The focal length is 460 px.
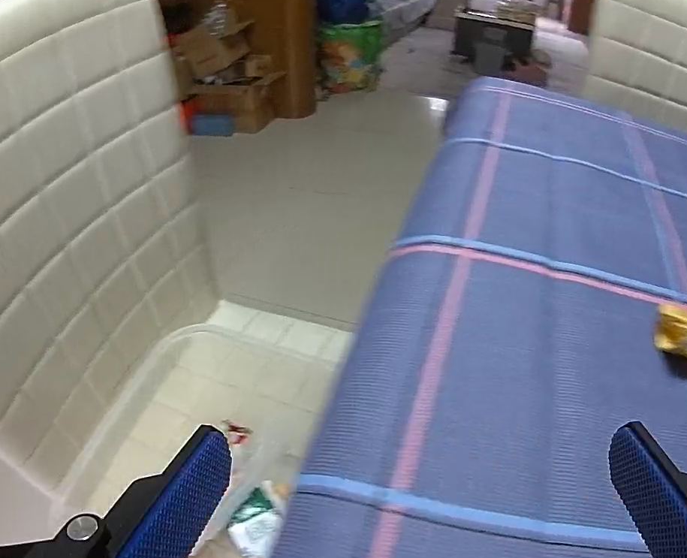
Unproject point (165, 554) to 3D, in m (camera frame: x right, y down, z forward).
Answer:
(-0.037, 0.053, 0.075)

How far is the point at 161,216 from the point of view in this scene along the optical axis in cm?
50.4

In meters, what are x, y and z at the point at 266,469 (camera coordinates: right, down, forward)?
(-0.091, 0.208, 0.478)

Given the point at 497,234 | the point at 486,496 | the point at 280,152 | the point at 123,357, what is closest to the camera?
the point at 486,496

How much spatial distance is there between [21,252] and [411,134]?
197.0 centimetres

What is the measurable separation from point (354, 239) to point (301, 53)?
1.124 m

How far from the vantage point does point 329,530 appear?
160 millimetres

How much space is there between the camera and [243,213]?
164.9 centimetres

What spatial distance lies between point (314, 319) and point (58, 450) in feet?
3.008

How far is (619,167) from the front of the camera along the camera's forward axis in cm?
37.1

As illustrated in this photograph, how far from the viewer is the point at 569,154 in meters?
0.382

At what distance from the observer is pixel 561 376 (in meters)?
0.207

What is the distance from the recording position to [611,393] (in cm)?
19.7

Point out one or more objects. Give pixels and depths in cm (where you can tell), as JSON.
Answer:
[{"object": "clear plastic bin", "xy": [240, 341]}, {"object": "green-and-white packet", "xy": [256, 521], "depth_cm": 39.4}, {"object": "cream padded chair", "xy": [7, 213]}]

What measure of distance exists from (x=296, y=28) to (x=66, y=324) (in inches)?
76.99

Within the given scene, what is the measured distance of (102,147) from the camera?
40.1cm

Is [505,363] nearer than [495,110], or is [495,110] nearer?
[505,363]

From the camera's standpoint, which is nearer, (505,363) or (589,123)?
(505,363)
